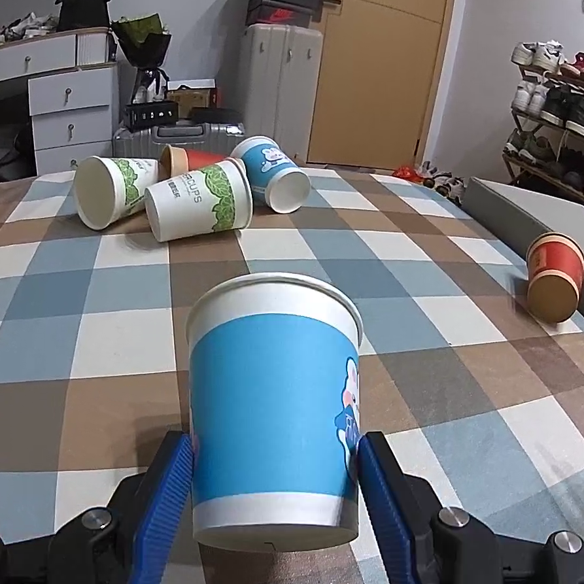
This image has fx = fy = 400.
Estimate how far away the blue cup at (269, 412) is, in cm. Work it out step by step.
True size ≈ 5.4 cm
Edges: (191, 412), (358, 412)
Apparent size = 358 - 191 = 167 px
Depth = focal length × true size / apparent size = 400 × 5.4 / 167 = 12.9 cm
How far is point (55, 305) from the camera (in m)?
0.265
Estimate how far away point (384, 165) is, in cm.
223.9
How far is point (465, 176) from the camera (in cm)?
197.8
